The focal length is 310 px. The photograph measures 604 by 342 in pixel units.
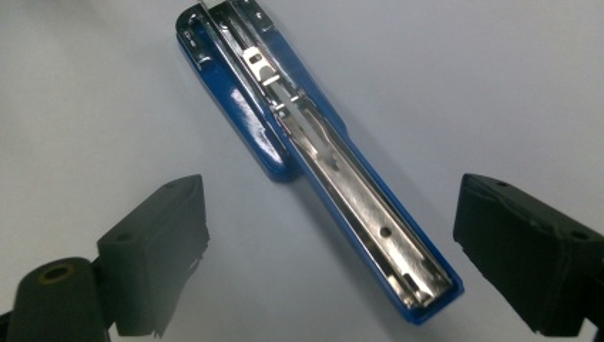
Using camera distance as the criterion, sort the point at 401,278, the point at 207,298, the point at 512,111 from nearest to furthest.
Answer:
1. the point at 401,278
2. the point at 207,298
3. the point at 512,111

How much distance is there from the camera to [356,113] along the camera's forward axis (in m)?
0.18

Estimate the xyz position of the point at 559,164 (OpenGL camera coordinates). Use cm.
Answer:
(13.3, 0.3, -15.9)

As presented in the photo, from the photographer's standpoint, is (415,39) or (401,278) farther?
(415,39)

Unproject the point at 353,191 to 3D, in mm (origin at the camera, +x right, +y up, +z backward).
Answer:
(21, -8, -125)

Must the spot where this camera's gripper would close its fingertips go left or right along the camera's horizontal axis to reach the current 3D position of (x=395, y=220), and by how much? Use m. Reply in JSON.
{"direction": "right", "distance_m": 0.027}

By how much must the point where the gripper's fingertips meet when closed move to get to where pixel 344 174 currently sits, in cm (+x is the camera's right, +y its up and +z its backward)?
(0.9, 0.5, -1.6)

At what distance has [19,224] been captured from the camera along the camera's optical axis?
167 millimetres

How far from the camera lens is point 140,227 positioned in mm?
67

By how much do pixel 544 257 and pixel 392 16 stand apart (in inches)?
7.23

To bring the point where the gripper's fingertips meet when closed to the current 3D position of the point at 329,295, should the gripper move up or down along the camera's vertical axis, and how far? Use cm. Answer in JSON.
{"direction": "down", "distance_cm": 5.1}

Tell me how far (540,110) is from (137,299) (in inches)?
8.15

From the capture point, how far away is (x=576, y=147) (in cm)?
16.1

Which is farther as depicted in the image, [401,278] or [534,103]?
[534,103]

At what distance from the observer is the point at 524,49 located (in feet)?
0.61

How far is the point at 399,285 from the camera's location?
11.0 cm

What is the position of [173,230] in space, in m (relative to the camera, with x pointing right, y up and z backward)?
(-0.031, -0.014, -0.074)

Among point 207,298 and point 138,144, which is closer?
point 207,298

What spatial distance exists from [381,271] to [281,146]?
3.02 inches

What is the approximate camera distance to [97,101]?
0.636 ft

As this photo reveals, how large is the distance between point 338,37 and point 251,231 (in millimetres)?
133

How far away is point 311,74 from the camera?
0.19m

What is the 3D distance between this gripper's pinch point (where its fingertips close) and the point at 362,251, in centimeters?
2.9

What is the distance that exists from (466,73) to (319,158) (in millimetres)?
116

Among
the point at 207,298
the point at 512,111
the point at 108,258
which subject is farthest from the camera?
the point at 512,111

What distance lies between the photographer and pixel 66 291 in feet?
0.18
